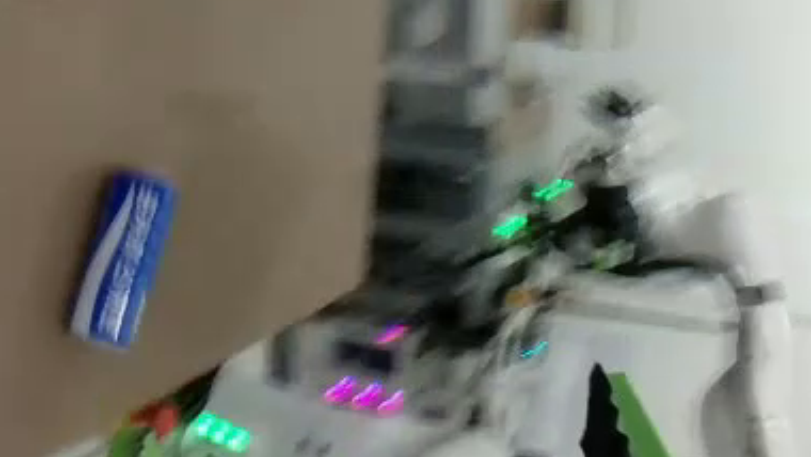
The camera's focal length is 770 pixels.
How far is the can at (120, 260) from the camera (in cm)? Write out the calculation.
Real span ~ 12.9 cm
Endpoints: (98, 342), (145, 173)
Span in pixels = sqrt((145 - 98)**2 + (342 - 173)**2) = 175 px
Depth = focal length * real span / span in pixels = 770 * 12.9 / 175 = 56.8 cm
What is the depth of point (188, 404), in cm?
90.5
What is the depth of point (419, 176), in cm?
300.7
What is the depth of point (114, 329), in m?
0.544
